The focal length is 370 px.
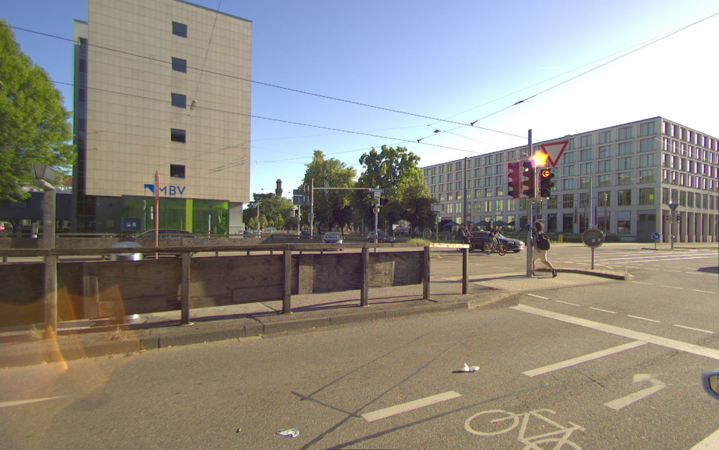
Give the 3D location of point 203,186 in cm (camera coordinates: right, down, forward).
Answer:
(-1590, -396, 3694)

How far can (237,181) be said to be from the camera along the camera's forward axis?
127 feet

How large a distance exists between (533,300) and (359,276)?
3831 mm

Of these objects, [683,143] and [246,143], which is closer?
[246,143]

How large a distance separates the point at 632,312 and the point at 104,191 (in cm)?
3844

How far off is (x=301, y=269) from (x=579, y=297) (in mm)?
6101

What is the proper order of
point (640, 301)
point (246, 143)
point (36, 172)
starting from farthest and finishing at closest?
point (246, 143), point (36, 172), point (640, 301)

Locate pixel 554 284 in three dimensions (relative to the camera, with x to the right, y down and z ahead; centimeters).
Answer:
(502, 142, 964)

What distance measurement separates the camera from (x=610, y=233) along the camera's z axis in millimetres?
68720

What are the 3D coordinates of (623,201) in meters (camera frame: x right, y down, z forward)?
(52.83, -5.00, 74.46)

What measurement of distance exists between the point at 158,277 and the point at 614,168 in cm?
9036

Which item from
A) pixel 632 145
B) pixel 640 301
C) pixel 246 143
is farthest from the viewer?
pixel 632 145

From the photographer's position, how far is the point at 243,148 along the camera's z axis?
38.9 meters

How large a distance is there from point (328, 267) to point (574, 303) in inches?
204

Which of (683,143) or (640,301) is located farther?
(683,143)

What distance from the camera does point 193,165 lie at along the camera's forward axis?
36.4 meters

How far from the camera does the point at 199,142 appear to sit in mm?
36677

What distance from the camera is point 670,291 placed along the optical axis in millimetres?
9100

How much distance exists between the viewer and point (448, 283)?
9.38m

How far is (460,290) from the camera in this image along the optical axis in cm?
822

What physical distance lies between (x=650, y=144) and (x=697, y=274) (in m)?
74.8

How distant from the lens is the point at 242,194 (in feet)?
127

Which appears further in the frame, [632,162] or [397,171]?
[632,162]
